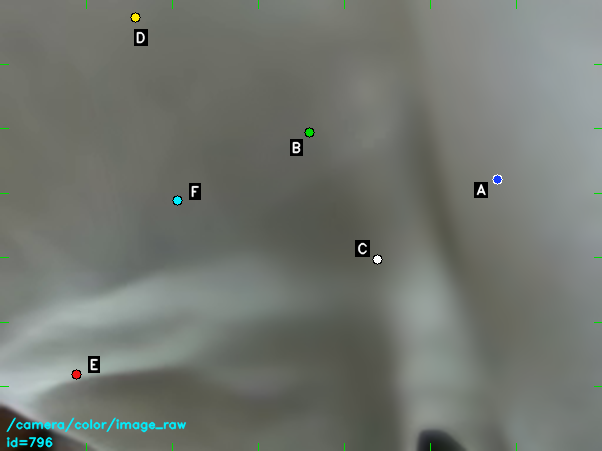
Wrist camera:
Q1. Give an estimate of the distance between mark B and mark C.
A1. 0.020 meters.

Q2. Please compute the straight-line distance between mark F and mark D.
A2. 0.021 meters.

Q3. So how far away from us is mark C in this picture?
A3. 0.098 meters.

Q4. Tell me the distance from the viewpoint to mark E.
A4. 0.092 meters.

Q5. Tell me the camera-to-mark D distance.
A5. 0.079 meters.

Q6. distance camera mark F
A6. 0.087 meters.

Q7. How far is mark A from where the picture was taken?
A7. 0.097 meters.

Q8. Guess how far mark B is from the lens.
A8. 0.089 meters.

